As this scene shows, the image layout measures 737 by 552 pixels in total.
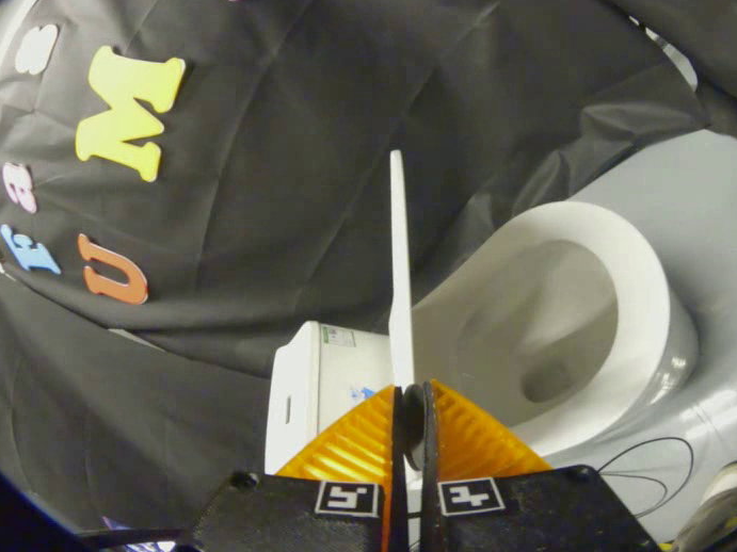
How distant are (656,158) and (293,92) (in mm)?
1011

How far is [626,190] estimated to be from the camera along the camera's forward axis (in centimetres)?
72.2

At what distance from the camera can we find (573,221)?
0.358 m

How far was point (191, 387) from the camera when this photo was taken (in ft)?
4.366

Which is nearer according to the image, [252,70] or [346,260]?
[252,70]

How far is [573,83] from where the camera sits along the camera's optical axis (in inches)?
25.67

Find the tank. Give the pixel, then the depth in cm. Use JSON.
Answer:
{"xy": [322, 384], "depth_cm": 55.5}

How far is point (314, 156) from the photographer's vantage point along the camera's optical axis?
90.0 centimetres

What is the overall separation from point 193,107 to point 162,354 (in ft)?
4.072

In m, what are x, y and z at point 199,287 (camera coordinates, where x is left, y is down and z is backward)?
(0.650, 0.060, -1.206)

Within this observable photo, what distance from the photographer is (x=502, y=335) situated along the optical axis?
58.1 cm

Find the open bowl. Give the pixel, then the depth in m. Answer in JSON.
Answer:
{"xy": [579, 318], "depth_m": 0.500}

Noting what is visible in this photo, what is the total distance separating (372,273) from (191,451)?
1.197 meters

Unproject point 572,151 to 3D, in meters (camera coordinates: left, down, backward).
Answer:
(-0.632, -0.445, -0.875)

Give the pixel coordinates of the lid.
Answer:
(400, 266)

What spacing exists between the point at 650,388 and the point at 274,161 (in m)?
0.988

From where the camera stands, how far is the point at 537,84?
0.709 meters

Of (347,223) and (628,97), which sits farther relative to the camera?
(347,223)

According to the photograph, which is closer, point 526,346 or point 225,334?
point 526,346

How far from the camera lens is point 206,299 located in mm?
1249
